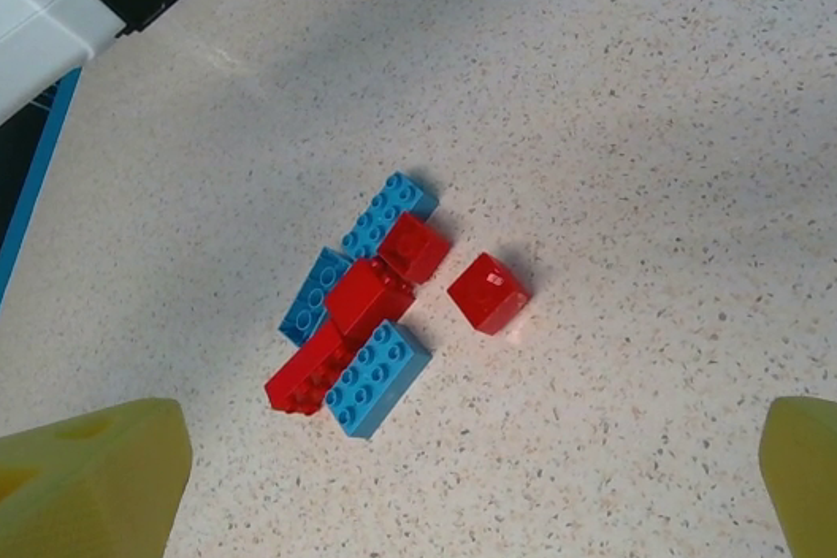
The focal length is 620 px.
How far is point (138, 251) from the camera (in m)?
0.578
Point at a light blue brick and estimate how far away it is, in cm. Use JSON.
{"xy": [308, 311], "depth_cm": 40.4}
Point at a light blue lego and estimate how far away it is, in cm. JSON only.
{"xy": [392, 359], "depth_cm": 35.3}
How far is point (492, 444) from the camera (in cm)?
32.8
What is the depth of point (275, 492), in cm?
39.2
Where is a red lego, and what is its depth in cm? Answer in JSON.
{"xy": [487, 294], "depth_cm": 33.5}
